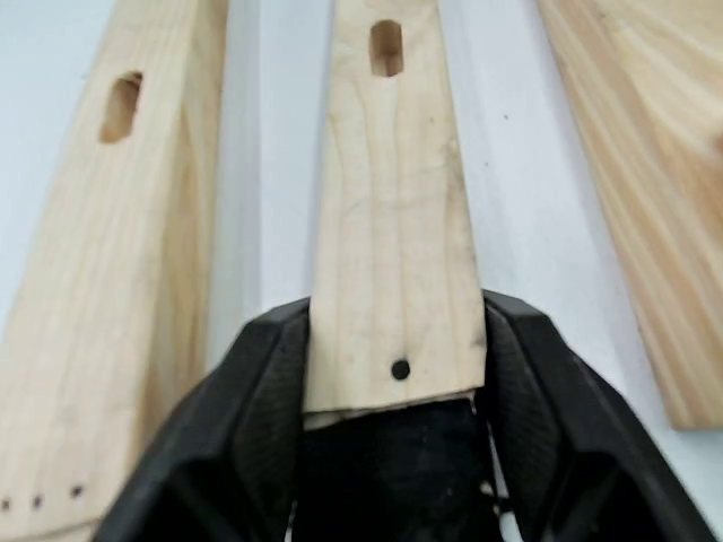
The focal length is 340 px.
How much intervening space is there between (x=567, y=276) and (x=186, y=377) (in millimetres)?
112

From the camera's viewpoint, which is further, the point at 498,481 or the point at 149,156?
the point at 149,156

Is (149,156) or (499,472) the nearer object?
(499,472)

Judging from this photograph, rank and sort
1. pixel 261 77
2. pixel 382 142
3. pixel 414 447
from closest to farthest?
pixel 414 447, pixel 382 142, pixel 261 77

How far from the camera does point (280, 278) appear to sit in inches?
4.31

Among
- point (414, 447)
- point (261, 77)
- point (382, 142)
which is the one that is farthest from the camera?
point (261, 77)

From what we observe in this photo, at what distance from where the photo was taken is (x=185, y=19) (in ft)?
0.437

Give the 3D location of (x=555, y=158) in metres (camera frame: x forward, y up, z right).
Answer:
(0.119, 0.045, 0.062)

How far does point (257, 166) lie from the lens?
126mm

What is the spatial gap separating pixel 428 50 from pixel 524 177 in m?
0.052

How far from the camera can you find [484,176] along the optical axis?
119 millimetres

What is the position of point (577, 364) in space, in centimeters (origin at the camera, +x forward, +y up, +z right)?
(6.1, -1.4, 3.6)

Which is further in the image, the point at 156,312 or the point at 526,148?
the point at 526,148

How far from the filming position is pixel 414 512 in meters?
0.068

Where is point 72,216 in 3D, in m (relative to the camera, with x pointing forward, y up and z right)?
(0.094, 0.020, -0.085)

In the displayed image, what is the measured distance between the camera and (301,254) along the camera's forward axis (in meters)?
0.112

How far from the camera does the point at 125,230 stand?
0.306 feet

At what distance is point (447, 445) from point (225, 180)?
114 millimetres

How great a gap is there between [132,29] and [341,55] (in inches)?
3.63

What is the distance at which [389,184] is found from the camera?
0.309 ft

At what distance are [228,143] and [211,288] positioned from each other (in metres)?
0.060

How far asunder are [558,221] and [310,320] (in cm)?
8.4

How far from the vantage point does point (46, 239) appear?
9.2 cm
